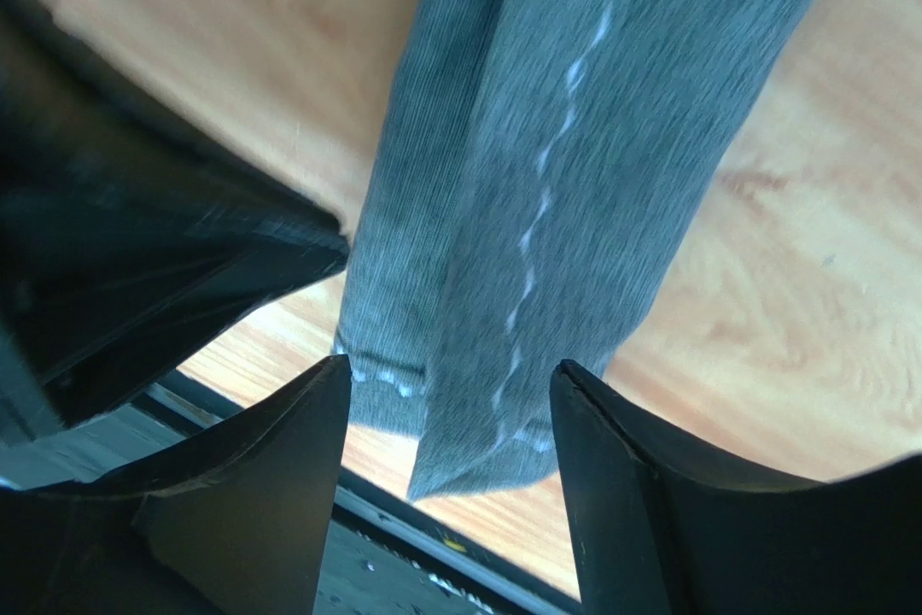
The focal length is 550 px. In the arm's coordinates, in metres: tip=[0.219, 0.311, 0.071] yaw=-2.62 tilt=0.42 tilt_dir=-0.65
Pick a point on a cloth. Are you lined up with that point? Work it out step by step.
Cloth: at (571, 103)
Spot straight below the gripper: (460, 327)
Offset right in the picture: about 0.028 m
Offset up in the picture: about 0.065 m
Picture right, in the arm's axes = (cos(yaw), sin(yaw)) = (cos(-2.62), sin(-2.62)) = (-0.867, -0.498)
Picture up, in the arm's axes = (-sin(yaw), cos(yaw)) = (0.498, -0.867)
Move = offset right * picture right + offset up * picture up = 0.028 * (-0.867, -0.498) + 0.065 * (0.498, -0.867) = (0.008, -0.070) m
Target = tip + move = (0.219, 0.311) + (0.008, -0.070) = (0.227, 0.241) m
Distance to move = sqrt(0.008^2 + (-0.070)^2) = 0.070 m
Lined up (within 0.02 m)? 0.070 >= 0.02, so no
